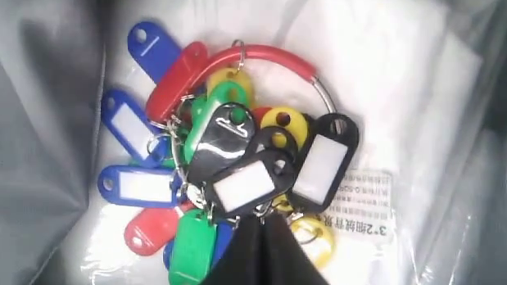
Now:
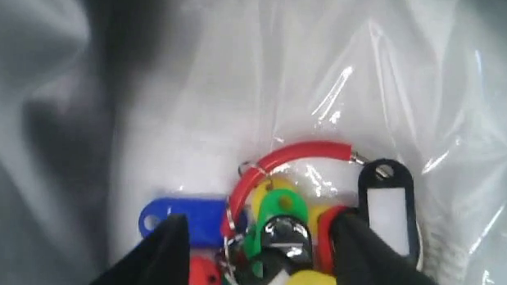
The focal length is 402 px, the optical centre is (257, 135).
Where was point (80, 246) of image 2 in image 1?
[70, 165]
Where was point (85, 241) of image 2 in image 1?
[76, 162]
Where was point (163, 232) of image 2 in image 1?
on the gripper
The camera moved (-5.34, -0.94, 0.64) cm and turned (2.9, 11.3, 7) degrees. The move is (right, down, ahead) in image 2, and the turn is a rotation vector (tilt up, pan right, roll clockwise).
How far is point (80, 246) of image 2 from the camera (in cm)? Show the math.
Match in image 1: (70, 165)
Lens distortion: small
Corrected for the turn = (70, 165) rotated by (-2.9, -11.3, -7) degrees = (-32, 221)
Shift in x = -32 - 80 = -112 px
Pixels from centre = -32 - 257 = -289 px
Depth = (focal length * move right - pixels from centre * move ahead) / shift = (402 * (-5.34) - (-289) * 0.64) / (-112) = (-2146.68 - (-184.96)) / (-112) = -1961.72 / (-112) = 17.5 cm
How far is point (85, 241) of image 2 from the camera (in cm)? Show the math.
Match in image 1: (76, 162)
Lens distortion: small
Corrected for the turn = (76, 162) rotated by (-2.9, -11.3, -7) degrees = (-25, 217)
Shift in x = -25 - 85 = -110 px
Pixels from centre = -25 - 257 = -282 px
Depth = (focal length * move right - pixels from centre * move ahead) / shift = (402 * (-5.34) - (-282) * 0.64) / (-110) = (-2146.68 - (-180.48)) / (-110) = -1966.2 / (-110) = 17.9 cm
